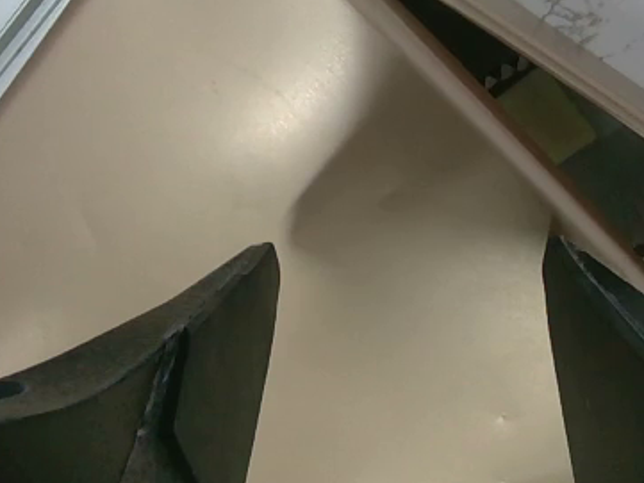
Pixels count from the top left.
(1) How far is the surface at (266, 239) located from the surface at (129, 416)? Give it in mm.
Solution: 88
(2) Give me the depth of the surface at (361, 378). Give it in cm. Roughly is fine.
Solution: 18
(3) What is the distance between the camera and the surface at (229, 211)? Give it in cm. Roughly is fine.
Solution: 16
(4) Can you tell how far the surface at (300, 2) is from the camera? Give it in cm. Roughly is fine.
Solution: 14
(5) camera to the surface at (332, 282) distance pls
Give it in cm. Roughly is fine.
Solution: 17
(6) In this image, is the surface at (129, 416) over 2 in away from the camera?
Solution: yes
